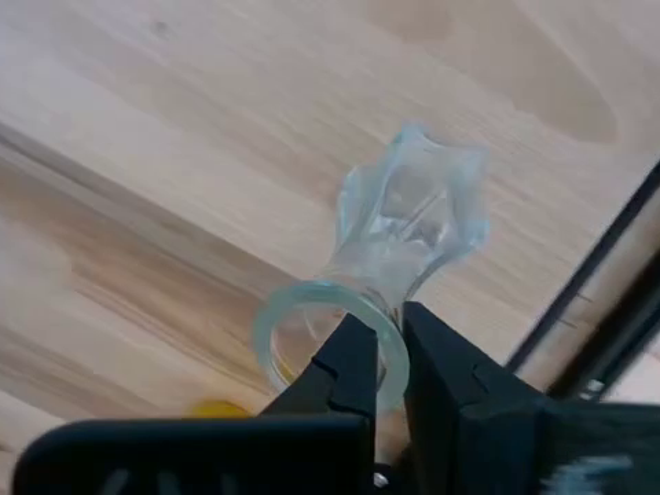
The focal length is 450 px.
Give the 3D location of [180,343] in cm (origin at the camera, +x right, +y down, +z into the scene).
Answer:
(-10.0, 6.4, 30.2)

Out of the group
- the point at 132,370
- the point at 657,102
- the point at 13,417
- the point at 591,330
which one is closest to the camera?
the point at 657,102

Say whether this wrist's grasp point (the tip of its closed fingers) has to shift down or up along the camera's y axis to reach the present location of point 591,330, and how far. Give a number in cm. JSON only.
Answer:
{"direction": "down", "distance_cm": 3.3}

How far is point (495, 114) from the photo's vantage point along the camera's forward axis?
19.8 cm

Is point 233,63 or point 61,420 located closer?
point 233,63

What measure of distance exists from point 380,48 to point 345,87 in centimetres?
2.2

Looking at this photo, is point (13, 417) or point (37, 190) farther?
point (13, 417)

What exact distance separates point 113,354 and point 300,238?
0.176m

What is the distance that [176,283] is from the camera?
0.949ft

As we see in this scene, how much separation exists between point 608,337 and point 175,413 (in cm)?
29.0

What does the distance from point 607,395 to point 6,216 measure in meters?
0.393

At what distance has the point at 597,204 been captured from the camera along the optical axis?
8.10 inches

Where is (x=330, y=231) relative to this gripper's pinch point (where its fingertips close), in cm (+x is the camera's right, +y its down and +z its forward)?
(-1.3, -2.7, 11.5)

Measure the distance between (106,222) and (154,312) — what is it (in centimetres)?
6.5

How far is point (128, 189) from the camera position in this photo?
0.752ft

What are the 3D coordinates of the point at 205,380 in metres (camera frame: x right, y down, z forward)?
(-0.085, 0.091, 0.309)

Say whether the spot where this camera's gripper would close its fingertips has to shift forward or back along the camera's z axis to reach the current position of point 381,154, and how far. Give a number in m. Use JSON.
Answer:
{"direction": "forward", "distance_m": 0.100}

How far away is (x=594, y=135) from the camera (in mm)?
197

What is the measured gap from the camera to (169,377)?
1.020 feet

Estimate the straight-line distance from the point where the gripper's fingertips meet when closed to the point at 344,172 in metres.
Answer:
0.119

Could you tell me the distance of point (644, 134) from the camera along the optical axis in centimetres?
19.4

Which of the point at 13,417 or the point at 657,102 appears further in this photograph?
the point at 13,417

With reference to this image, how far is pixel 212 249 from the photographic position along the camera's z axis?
0.918 ft

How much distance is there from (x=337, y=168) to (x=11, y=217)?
8.62 inches

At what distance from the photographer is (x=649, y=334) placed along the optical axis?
9.87 inches

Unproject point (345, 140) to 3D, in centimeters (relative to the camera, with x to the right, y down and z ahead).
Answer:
(0.8, -5.0, 20.9)

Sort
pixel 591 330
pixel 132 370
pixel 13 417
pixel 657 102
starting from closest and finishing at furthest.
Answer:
pixel 657 102, pixel 591 330, pixel 132 370, pixel 13 417
